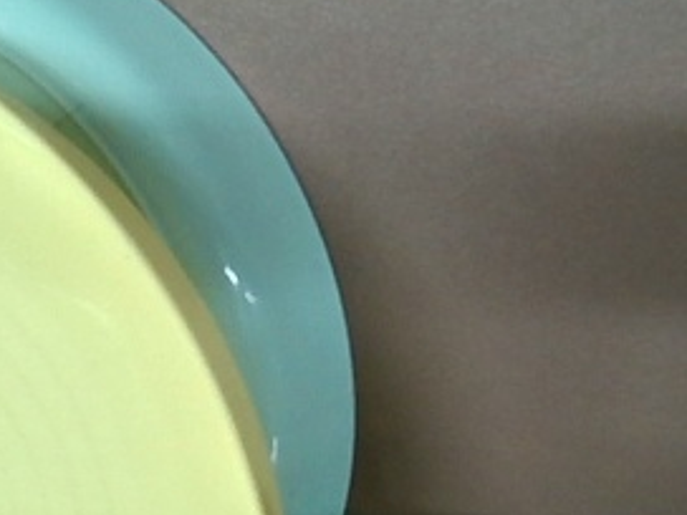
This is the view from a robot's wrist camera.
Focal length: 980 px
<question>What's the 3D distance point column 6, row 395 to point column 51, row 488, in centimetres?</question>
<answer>1.9 cm</answer>
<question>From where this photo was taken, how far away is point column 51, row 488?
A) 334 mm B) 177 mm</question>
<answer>B)</answer>
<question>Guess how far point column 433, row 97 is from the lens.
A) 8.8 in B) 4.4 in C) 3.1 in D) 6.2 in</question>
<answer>D)</answer>
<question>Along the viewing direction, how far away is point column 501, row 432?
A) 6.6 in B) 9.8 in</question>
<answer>A)</answer>
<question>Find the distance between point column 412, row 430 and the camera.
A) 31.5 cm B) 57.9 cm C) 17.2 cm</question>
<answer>C)</answer>
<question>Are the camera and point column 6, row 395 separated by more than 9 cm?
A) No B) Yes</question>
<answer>B)</answer>
